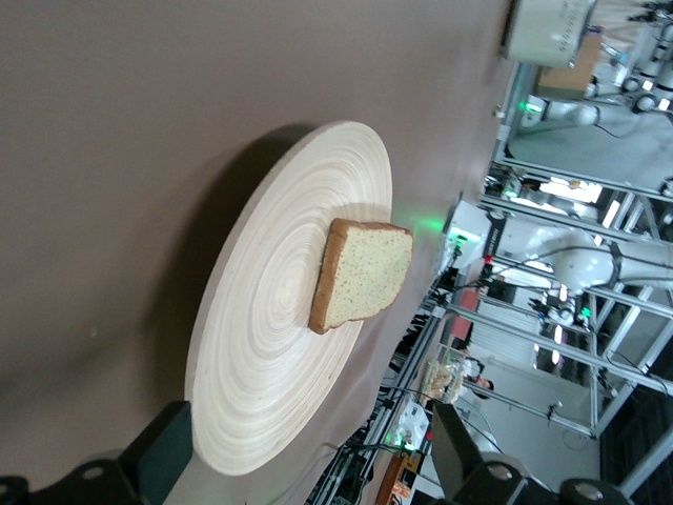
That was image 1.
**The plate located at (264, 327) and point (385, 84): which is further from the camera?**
point (385, 84)

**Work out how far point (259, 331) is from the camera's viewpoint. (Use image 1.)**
334 millimeters

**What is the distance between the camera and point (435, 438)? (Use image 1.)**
141 millimeters

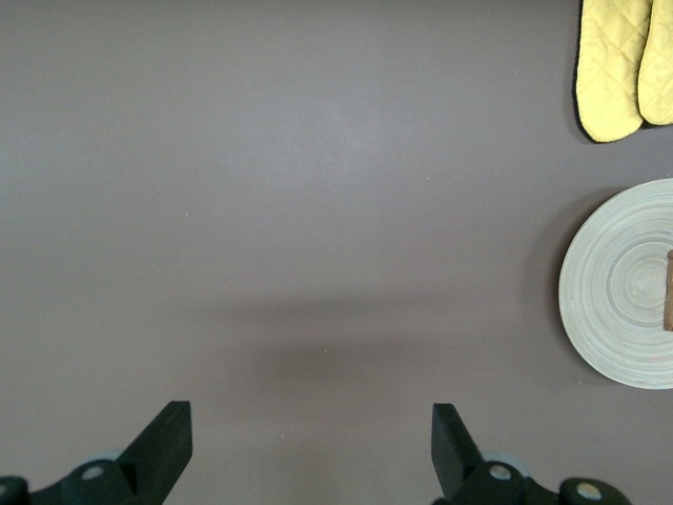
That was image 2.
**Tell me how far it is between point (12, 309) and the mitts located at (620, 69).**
922 millimeters

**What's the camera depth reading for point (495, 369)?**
609 millimeters

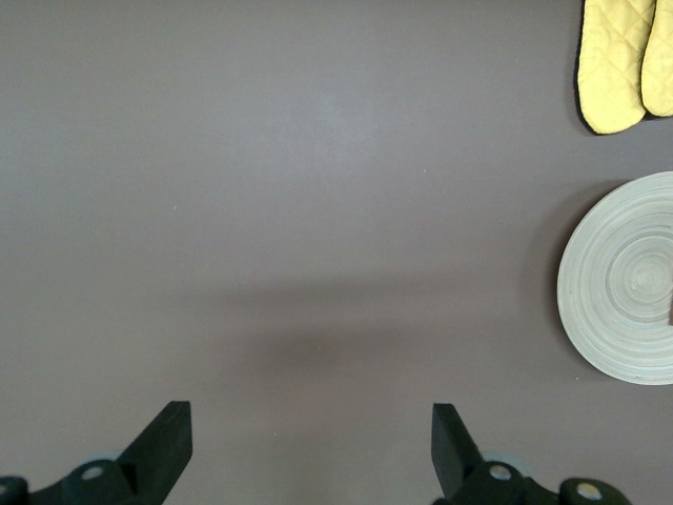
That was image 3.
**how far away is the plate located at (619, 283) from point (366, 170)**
391 millimeters

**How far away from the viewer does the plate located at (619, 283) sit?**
570 millimeters

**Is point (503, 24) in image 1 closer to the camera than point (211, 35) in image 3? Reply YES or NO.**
NO

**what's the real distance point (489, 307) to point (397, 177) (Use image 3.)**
229 millimeters

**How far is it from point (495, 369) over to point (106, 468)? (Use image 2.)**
595 millimeters

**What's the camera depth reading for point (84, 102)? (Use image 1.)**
163 millimeters

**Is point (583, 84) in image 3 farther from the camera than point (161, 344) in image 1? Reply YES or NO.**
YES

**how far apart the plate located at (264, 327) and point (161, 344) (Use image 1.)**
103 millimeters

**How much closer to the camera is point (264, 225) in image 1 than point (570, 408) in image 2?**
349 millimeters

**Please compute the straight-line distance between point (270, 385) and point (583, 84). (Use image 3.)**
599 millimeters

